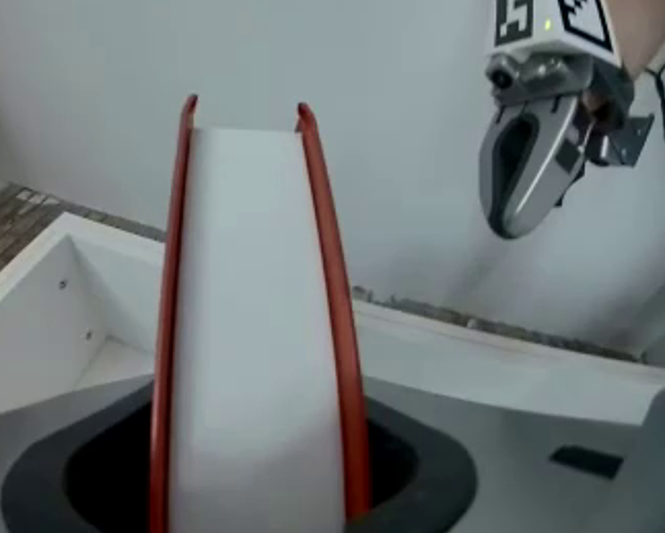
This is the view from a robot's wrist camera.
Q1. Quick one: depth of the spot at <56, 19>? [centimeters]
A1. 34.1 cm.

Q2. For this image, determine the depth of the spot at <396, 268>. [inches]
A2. 28.7 in.

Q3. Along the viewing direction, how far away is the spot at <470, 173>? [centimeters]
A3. 56.7 cm.

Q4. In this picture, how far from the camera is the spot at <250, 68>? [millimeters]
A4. 451 mm.

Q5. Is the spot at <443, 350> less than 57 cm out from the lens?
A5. Yes.

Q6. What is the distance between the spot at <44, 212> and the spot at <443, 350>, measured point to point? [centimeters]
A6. 95.4 cm.

